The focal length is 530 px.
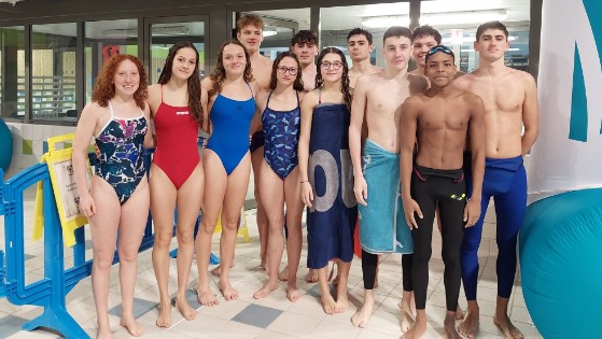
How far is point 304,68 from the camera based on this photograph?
12.5 ft

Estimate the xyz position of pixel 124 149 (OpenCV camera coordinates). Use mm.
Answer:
(-887, -103, 2664)

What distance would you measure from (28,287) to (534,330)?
2.80 metres

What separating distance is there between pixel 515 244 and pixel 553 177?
18.2 inches

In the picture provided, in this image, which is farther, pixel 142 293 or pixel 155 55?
pixel 155 55

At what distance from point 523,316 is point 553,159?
3.79ft

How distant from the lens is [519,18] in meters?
5.02

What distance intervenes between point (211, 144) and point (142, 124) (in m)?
0.53

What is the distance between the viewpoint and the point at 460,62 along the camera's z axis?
20.9ft

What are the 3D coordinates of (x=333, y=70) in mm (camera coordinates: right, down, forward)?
(186, -573, 3063)

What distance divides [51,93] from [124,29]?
169 cm

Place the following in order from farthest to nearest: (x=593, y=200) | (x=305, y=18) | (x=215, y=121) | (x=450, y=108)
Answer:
1. (x=305, y=18)
2. (x=215, y=121)
3. (x=450, y=108)
4. (x=593, y=200)

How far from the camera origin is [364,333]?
303 cm

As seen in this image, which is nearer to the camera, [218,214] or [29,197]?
[218,214]

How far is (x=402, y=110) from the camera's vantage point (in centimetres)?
276

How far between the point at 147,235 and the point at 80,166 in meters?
1.11

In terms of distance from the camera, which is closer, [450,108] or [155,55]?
[450,108]

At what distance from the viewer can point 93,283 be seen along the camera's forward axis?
2.84 metres

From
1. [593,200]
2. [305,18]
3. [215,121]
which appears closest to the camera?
[593,200]

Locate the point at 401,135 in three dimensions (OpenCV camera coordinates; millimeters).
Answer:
(522, -180, 2775)

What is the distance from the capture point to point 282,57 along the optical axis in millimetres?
3208

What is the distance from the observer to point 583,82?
8.05ft

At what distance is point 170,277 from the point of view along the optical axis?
3.87 m
